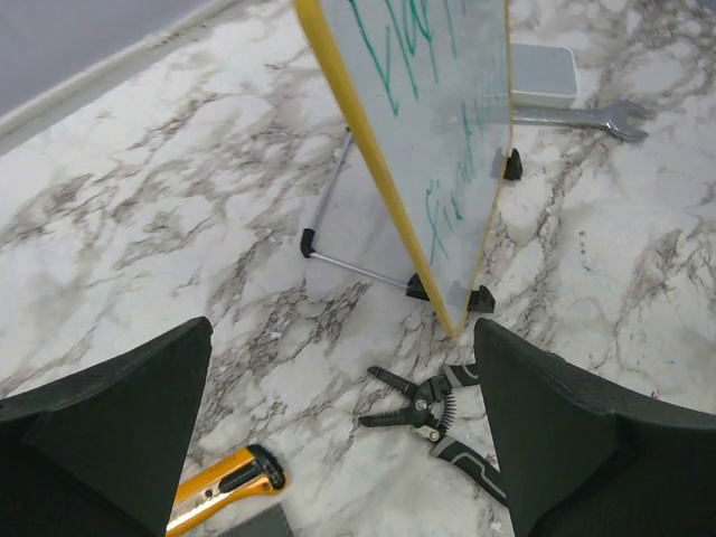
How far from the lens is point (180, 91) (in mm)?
444

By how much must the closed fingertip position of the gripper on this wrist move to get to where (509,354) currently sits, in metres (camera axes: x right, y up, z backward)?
(0.046, -0.002, 0.034)

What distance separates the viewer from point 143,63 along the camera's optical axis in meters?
0.46

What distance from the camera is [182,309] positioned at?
0.36 metres

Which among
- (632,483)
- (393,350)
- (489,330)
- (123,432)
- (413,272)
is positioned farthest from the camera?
(413,272)

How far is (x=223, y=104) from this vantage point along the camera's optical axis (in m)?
0.44

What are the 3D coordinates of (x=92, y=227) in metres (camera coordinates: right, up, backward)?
(-0.239, 0.041, -0.386)

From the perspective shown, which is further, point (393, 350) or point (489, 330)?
point (393, 350)

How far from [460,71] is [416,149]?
7.0cm

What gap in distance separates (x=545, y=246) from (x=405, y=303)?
14.5 cm

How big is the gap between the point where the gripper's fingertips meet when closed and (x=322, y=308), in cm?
22.5

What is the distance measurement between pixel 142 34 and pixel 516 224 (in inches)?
17.30

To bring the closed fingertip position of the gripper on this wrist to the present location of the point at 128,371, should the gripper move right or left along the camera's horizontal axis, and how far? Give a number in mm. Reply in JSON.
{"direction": "left", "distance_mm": 45}

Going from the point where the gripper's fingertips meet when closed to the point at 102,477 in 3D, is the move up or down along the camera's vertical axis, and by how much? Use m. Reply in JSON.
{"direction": "down", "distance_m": 0.022}

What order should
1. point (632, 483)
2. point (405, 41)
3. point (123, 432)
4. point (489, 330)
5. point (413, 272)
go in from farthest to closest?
1. point (413, 272)
2. point (405, 41)
3. point (489, 330)
4. point (123, 432)
5. point (632, 483)

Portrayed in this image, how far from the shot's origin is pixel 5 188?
39.5 centimetres

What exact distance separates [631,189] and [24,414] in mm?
499

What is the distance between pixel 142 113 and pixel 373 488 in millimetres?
405

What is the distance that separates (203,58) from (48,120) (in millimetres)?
163

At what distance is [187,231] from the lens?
390 millimetres

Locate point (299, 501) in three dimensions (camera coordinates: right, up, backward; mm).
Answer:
(-46, -168, -321)

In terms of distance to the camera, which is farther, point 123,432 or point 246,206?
point 246,206

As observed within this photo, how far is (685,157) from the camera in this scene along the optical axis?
45.2cm

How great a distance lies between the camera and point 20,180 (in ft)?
1.31

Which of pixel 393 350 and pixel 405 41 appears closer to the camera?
pixel 405 41

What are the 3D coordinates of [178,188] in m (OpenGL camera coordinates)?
(-0.170, 0.079, -0.404)

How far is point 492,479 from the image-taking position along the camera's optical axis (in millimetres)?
324
